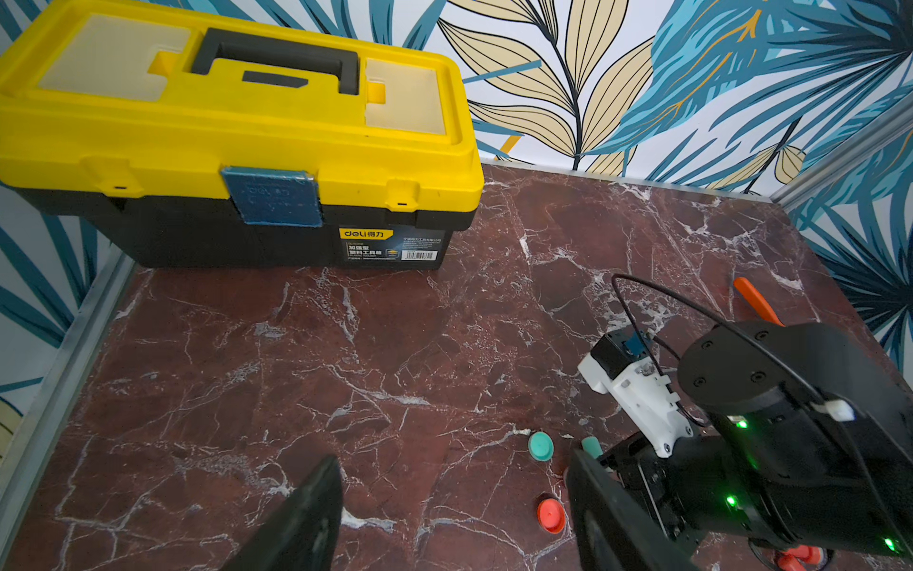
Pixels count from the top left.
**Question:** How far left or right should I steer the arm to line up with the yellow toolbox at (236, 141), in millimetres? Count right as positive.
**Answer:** -162

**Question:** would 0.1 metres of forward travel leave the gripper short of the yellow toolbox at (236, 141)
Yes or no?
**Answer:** yes

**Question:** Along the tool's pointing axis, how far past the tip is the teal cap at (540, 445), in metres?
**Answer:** 0.17

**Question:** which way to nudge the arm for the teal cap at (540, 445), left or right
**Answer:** right

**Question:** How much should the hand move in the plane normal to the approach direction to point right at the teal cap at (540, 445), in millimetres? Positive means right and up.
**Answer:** (92, -214)

